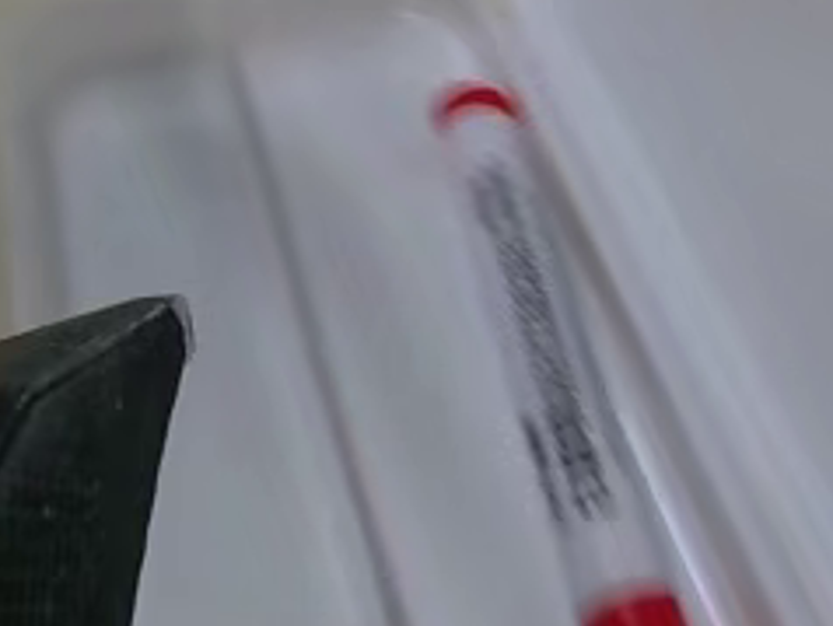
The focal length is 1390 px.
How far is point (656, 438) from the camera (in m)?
0.200
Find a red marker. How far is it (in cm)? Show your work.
Pixel: (610, 554)
Endpoints: (543, 491), (630, 463)
Size in pixels = sqrt((630 - 543)^2 + (491 - 463)^2) = 91 px
Actual size: about 1.3 cm
Depth = focal length * actual size / size in pixels = 1390 * 1.3 / 91 = 19.9 cm
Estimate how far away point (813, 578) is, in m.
0.179
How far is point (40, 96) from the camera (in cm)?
24.5
